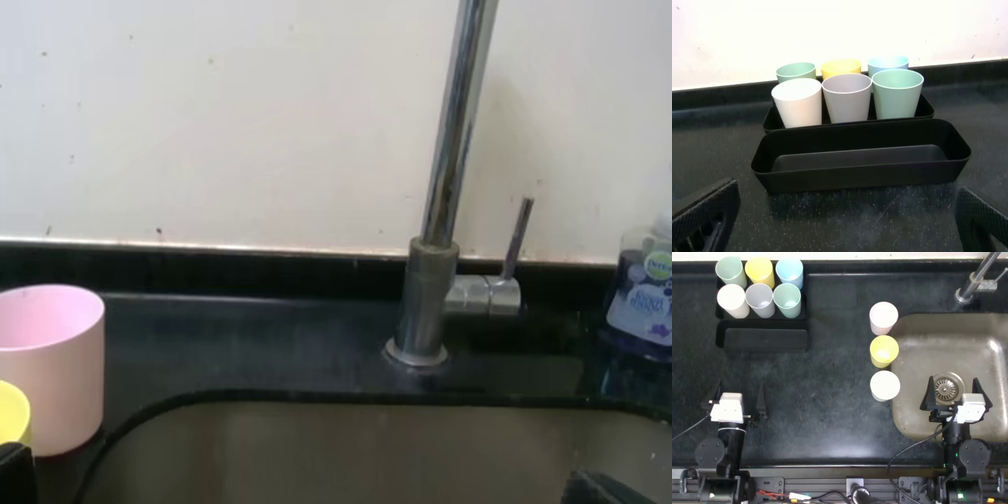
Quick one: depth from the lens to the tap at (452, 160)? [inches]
12.2 inches

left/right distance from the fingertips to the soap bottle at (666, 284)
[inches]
right: 8.8 inches

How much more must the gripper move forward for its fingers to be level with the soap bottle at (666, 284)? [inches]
9.5 inches

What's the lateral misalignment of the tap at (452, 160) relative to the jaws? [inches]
right: 2.8 inches

